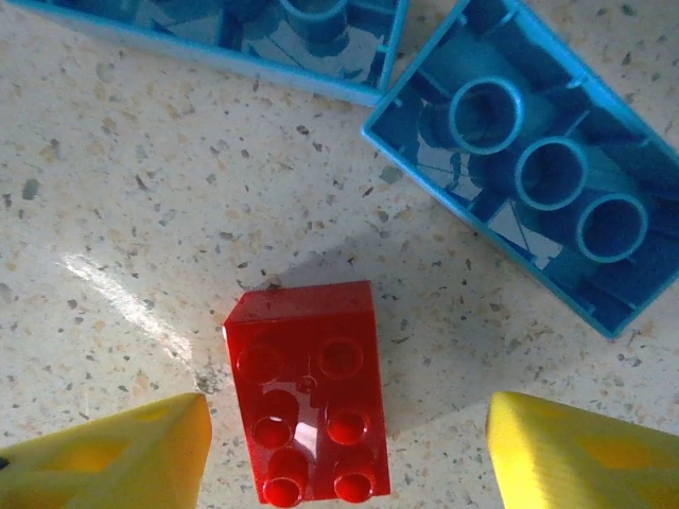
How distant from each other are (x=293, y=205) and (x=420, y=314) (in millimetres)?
42

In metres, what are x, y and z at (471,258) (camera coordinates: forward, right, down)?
(0.101, 0.032, 0.000)

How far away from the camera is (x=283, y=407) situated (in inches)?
3.50

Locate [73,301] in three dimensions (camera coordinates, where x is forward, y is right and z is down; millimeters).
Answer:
(105, -68, 11)

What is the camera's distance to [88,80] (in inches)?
3.57

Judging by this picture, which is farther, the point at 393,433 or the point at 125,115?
the point at 393,433

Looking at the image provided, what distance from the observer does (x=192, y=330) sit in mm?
107

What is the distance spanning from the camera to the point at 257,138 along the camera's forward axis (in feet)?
0.31

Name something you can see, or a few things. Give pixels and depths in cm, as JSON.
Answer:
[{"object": "table", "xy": [106, 211], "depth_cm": 9.9}]

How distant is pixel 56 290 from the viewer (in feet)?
0.34

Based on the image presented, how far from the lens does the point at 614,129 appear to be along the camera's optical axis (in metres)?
0.07

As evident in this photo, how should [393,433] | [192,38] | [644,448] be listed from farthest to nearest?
1. [393,433]
2. [192,38]
3. [644,448]

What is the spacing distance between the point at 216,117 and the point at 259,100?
0.41 inches

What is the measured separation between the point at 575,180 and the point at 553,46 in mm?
23

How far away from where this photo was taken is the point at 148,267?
4.04 inches

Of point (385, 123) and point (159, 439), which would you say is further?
point (385, 123)

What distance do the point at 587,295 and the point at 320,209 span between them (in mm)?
61

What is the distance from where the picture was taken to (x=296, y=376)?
0.287 ft
